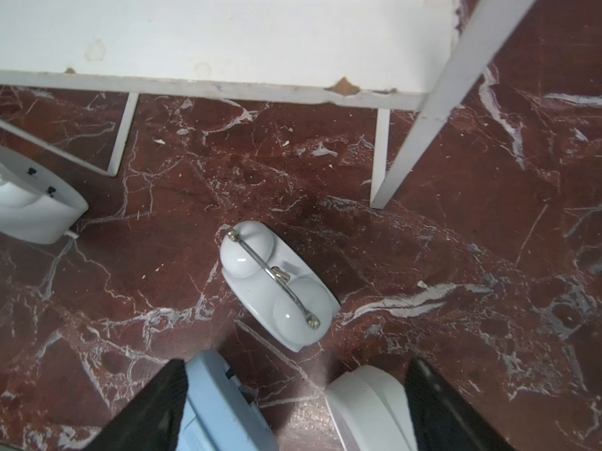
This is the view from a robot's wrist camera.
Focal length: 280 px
The scene depth at pixel [336, 365] is 24.8 cm.
Pixel [88, 223] lies at roughly 29.6 cm from the camera.
Measured from the camera, pixel [454, 423] is 7.1 cm away.
As the crow flies, pixel [454, 423] to pixel [520, 235] is 23.9 cm.
The camera sees pixel [558, 434] at a depth of 22.3 cm.
The camera sees pixel [325, 80] at a depth of 11.4 cm.
